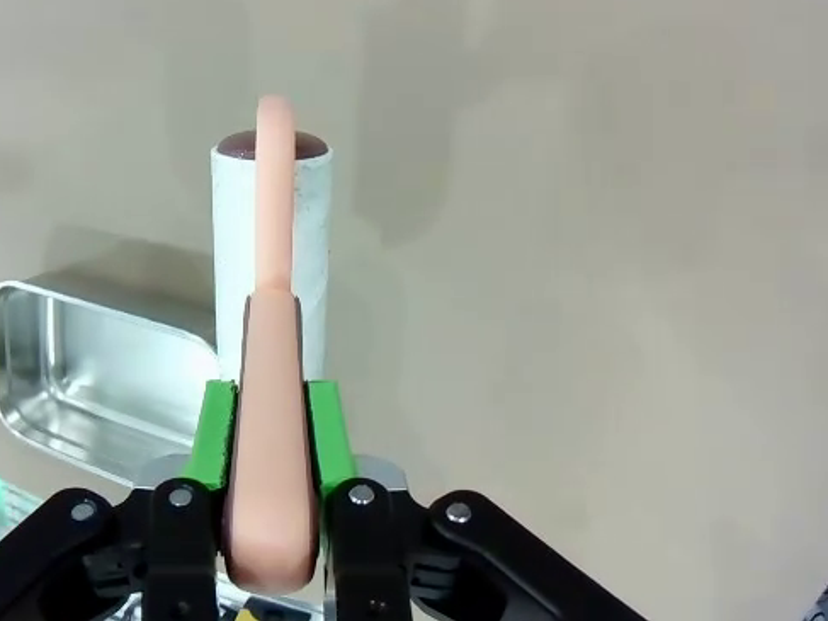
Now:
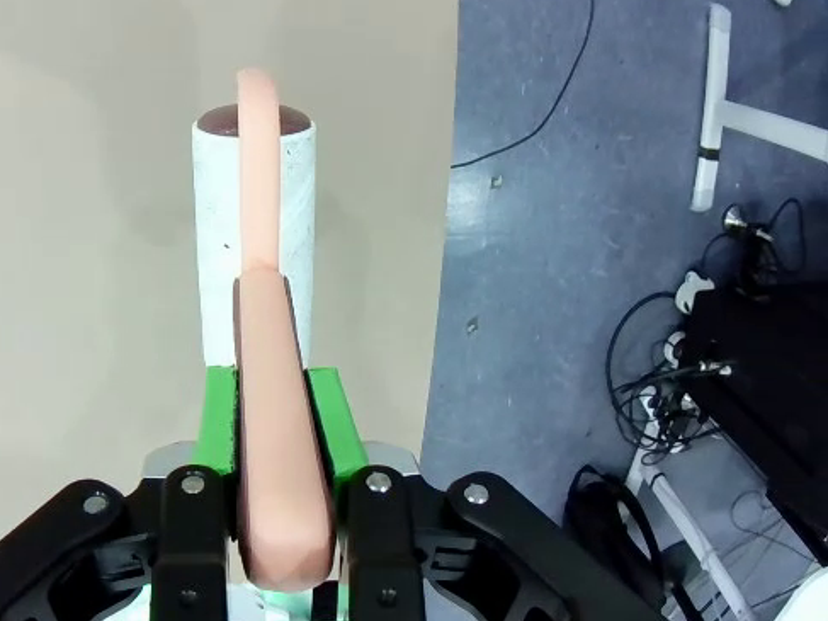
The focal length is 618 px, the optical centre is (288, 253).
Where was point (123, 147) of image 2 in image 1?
[783, 279]
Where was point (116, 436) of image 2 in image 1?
[652, 524]
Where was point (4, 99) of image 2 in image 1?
[706, 206]
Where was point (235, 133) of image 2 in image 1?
moved
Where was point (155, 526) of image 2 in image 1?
on the gripper
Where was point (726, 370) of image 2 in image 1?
out of view
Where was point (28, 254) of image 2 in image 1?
[671, 353]
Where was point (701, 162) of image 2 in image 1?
out of view
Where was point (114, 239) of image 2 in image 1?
[746, 355]
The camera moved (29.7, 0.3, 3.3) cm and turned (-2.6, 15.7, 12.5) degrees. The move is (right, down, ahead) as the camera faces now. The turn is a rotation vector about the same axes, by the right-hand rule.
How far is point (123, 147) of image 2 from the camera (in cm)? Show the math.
In image 1: (783, 279)
Lens distortion: too large to triangulate
Depth ~ 32.5 cm
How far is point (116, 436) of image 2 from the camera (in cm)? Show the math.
In image 1: (652, 524)
Lens distortion: too large to triangulate
Depth ~ 38.6 cm
